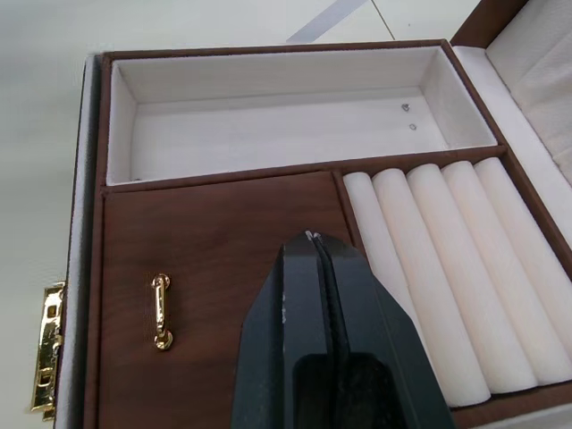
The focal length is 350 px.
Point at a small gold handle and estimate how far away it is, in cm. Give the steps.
Position in the image: (160, 312)
Edges: (160, 273), (164, 349)
Size in the image = √((164 - 160)² + (349 - 273)²) = 76 px
Actual size ≈ 2.1 cm
Distance = focal length · actual size / size in the image = 350 · 2.1 / 76 = 9.7 cm
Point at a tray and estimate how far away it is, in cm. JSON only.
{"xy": [222, 258], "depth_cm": 10.5}
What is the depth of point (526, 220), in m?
0.13
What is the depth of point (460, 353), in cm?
10.6
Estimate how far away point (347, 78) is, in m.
0.18
